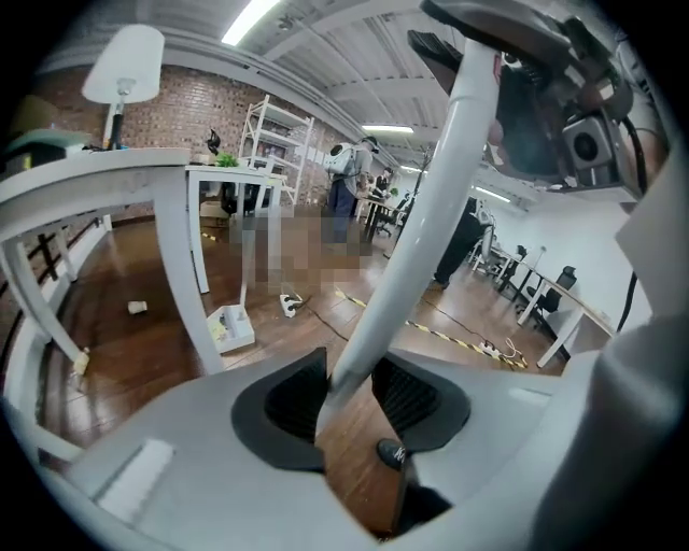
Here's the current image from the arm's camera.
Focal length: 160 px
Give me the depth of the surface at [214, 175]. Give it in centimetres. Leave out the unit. 63.2
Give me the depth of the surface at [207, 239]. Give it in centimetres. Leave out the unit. 149.9
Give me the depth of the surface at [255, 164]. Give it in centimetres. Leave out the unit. 250.8
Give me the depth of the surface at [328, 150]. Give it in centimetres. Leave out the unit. 370.7
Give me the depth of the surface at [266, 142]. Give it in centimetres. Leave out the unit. 241.4
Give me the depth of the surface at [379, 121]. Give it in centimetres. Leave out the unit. 338.4
